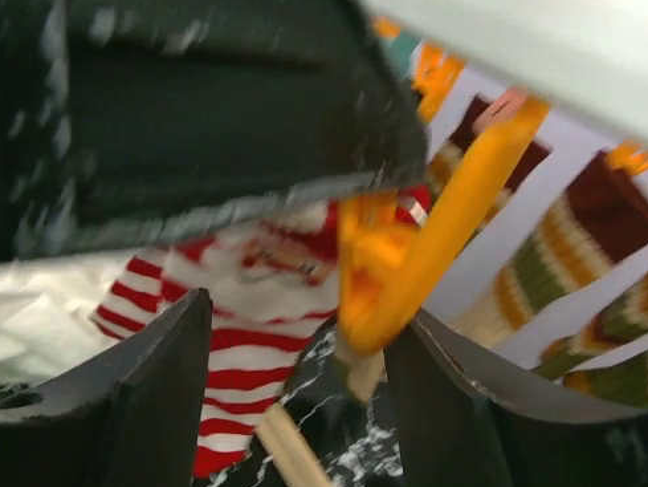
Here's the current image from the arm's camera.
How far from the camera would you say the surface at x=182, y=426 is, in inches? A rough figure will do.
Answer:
4 inches
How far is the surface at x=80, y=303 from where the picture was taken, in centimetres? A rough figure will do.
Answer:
44 centimetres
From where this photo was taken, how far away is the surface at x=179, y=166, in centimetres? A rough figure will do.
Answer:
6 centimetres
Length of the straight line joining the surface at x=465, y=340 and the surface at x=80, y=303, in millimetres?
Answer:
416 millimetres
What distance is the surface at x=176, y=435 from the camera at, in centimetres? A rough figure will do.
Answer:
11 centimetres
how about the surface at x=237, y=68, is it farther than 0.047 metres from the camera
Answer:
yes
